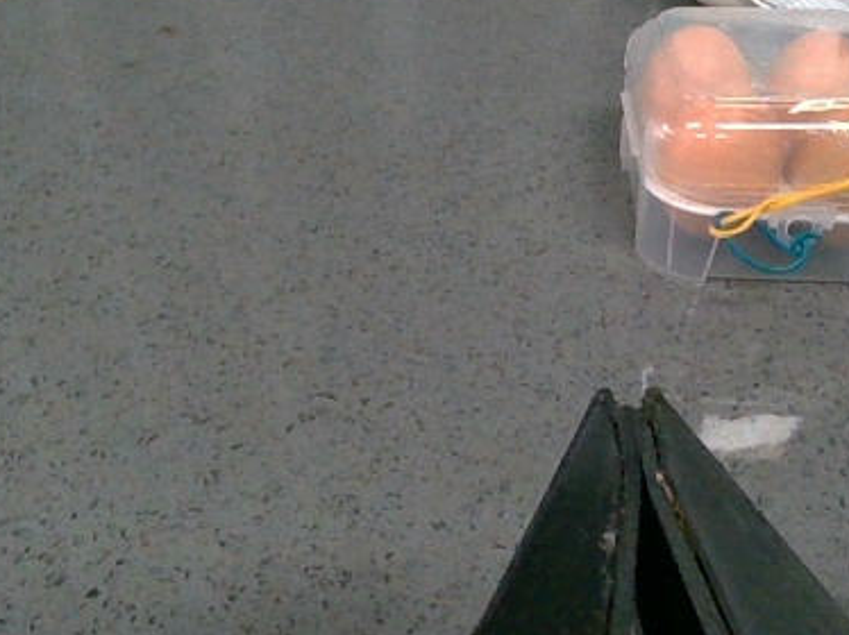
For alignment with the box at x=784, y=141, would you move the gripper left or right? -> In the photo, the box at x=784, y=141 is found to the right of the gripper.
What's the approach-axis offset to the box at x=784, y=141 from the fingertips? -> In the gripper's forward direction, the gap from the tips to the box at x=784, y=141 measures 18.9 cm.
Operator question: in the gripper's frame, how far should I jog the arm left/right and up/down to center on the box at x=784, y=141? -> The sideways and vertical offset from the gripper's axis to the box at x=784, y=141 is 7.2 cm right and 5.0 cm down.
